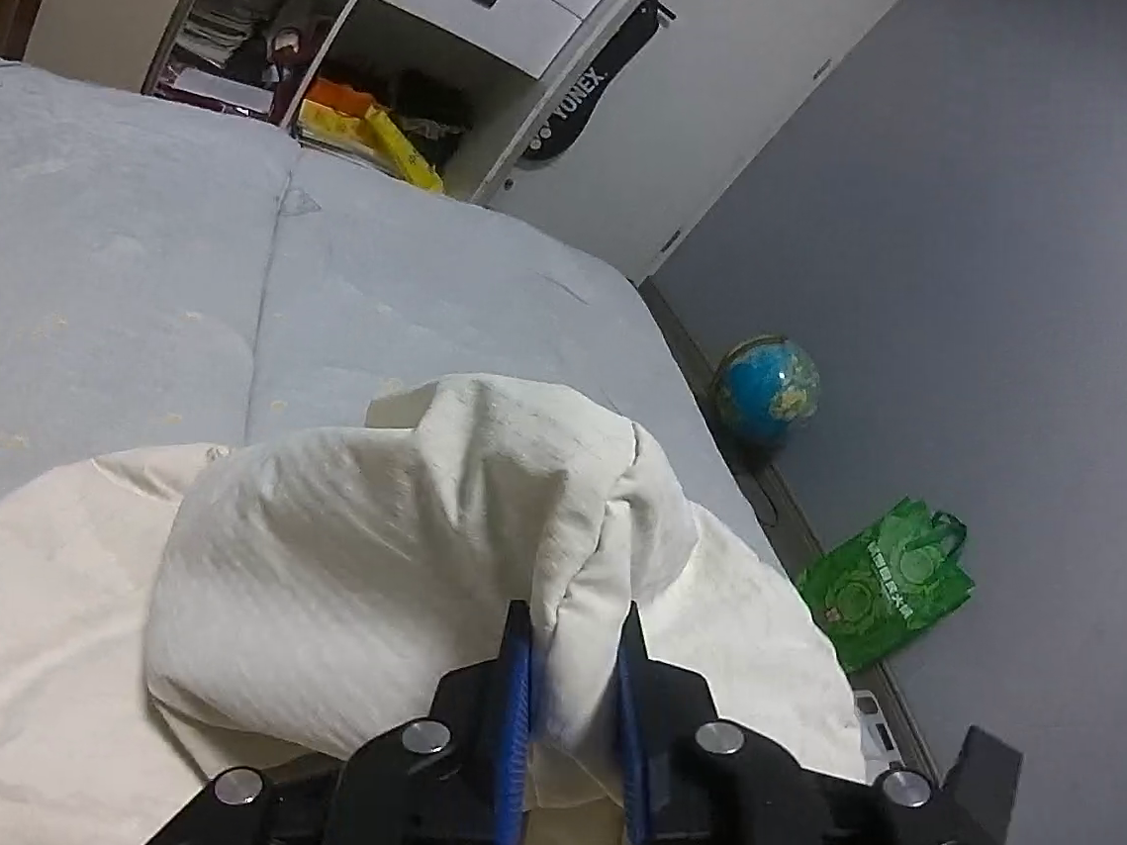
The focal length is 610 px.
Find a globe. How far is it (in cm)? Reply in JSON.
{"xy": [766, 379], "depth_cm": 149.4}
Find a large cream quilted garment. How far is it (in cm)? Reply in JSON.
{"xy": [338, 577], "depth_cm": 15.2}
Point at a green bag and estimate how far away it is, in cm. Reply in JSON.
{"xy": [892, 577], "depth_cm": 128.6}
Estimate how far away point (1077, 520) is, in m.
1.05
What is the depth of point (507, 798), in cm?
6.9
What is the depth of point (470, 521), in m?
0.13
